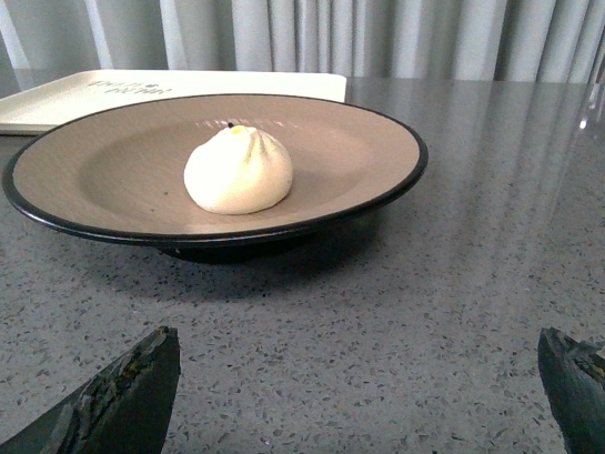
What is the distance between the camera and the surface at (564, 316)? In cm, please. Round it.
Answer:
19 centimeters
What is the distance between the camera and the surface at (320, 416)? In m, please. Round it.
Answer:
0.15 meters
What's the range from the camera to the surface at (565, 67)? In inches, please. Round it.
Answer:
25 inches
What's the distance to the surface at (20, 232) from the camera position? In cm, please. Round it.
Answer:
27 centimeters
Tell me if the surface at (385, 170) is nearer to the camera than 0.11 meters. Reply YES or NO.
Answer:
NO
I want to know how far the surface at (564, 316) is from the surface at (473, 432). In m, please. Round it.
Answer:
0.08 meters
